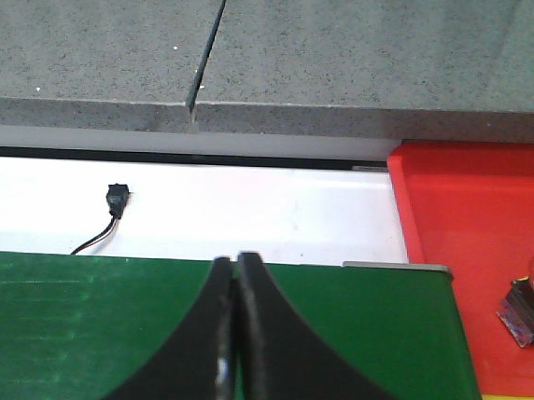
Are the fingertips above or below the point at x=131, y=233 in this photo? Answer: below
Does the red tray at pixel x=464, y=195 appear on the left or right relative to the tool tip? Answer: right
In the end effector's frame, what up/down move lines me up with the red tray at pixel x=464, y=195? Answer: down: 5.0 in
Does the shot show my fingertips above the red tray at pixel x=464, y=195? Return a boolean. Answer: false
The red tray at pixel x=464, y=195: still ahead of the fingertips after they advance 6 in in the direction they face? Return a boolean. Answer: true
